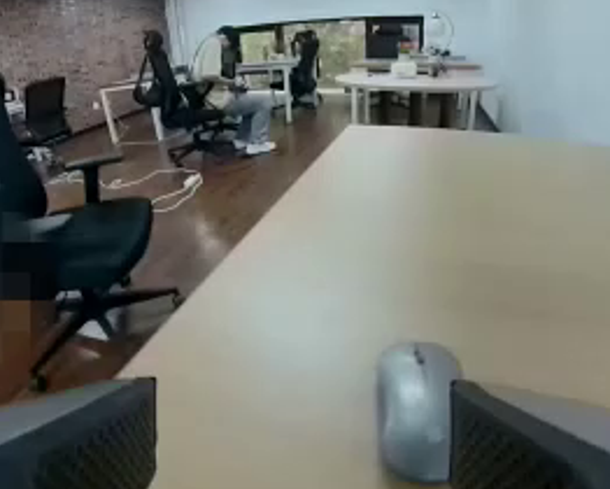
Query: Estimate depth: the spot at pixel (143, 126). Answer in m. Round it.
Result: Approx. 4.80 m.
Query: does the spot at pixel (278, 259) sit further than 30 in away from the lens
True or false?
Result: False.
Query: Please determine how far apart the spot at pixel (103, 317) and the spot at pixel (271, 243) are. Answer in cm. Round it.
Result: Approx. 116 cm.
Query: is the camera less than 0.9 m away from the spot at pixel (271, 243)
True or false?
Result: True.
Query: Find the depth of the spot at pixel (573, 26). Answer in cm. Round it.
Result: Approx. 154 cm.
